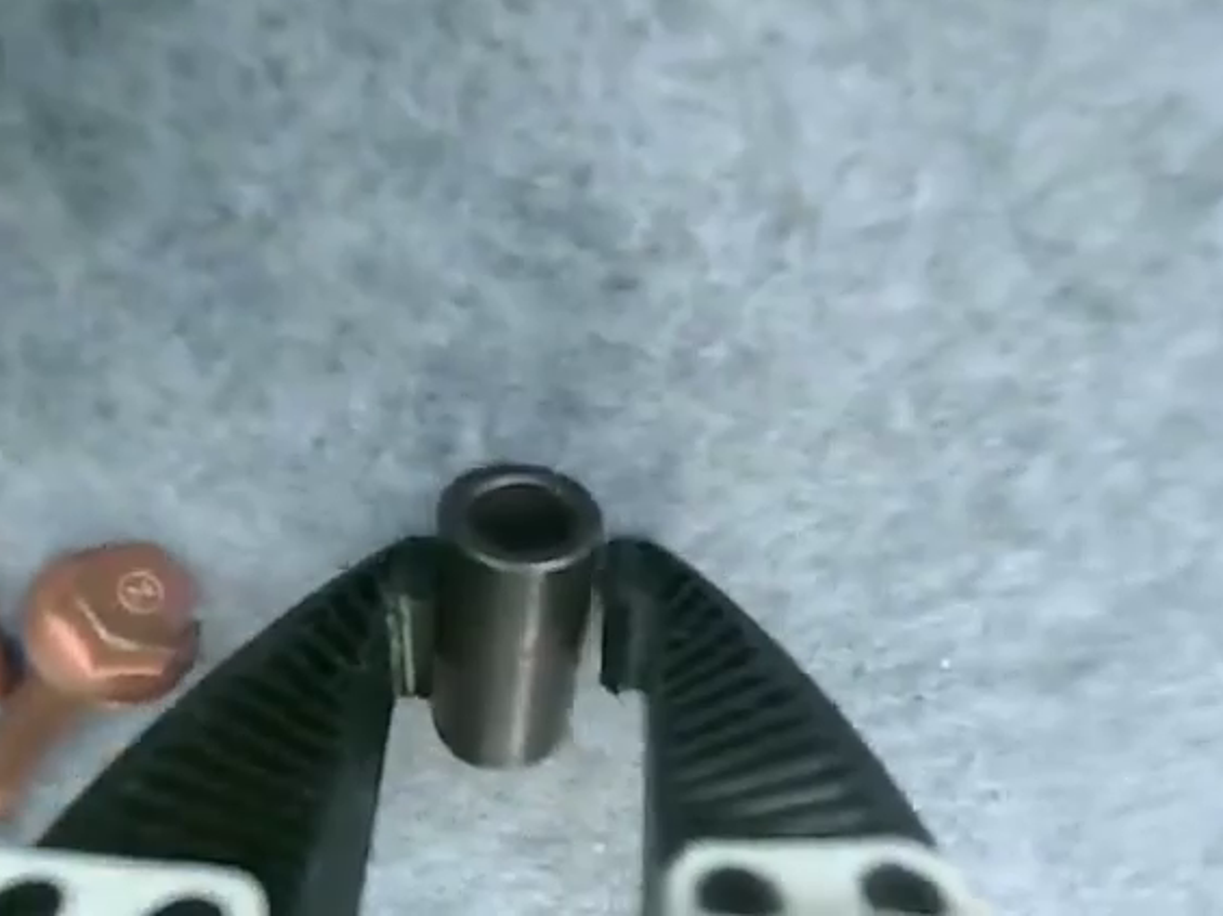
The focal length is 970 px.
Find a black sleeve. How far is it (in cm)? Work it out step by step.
Position in the image: (509, 616)
Endpoints: (432, 610), (587, 623)
Span in the image = √((587 − 432)² + (623 − 610)²) = 156 px
Actual span ≈ 1.8 cm
Distance from the camera = focal length × actual span ÷ span in the image = 970 × 1.8 ÷ 156 = 11.2 cm
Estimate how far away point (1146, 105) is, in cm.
8.6
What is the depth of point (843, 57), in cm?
8.5
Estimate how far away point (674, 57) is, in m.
0.085
